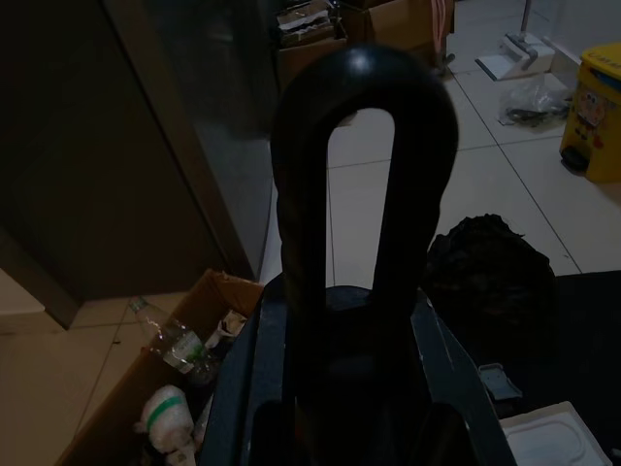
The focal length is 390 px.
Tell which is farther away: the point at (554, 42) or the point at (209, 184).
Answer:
point at (554, 42)
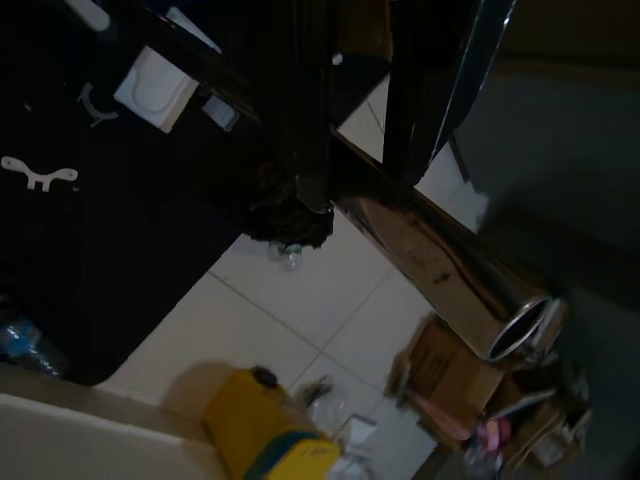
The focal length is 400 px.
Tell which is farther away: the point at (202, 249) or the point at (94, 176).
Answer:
point at (202, 249)
